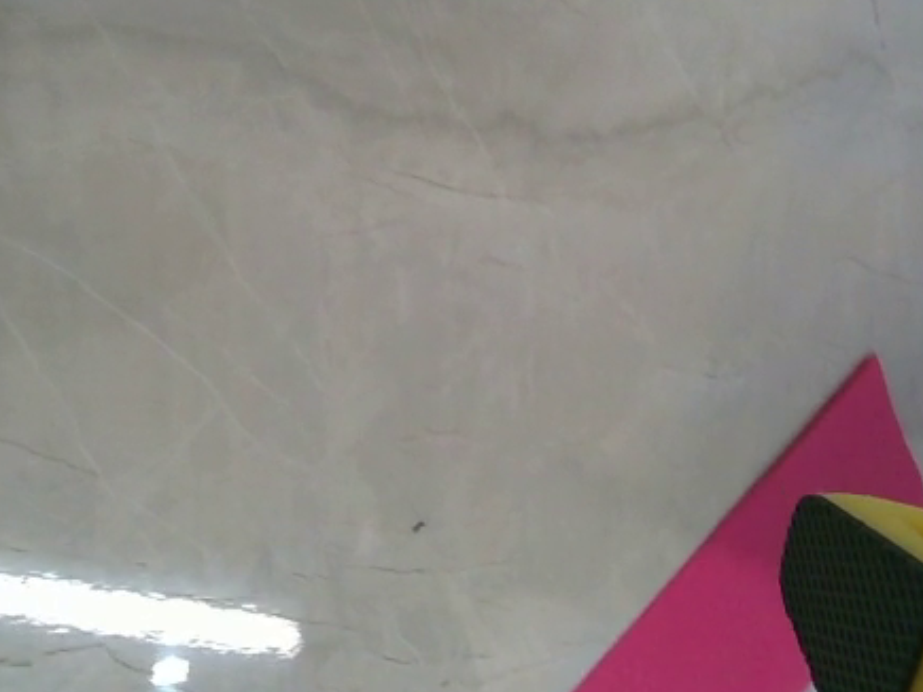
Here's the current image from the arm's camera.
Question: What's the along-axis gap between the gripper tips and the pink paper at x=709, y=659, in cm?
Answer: 10.6 cm

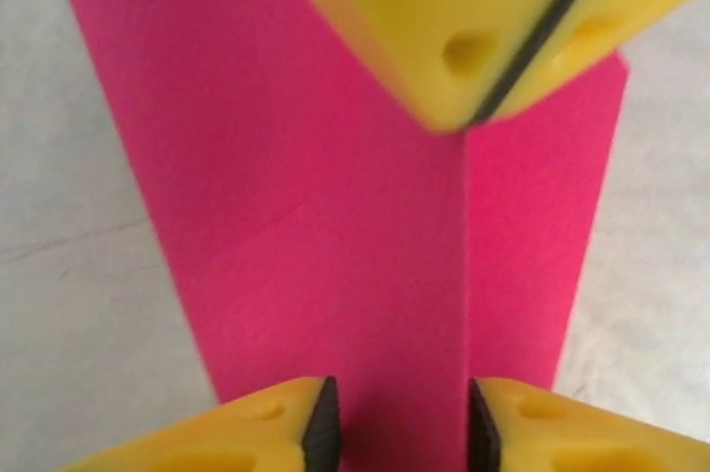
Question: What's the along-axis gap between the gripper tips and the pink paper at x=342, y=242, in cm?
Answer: 2.5 cm

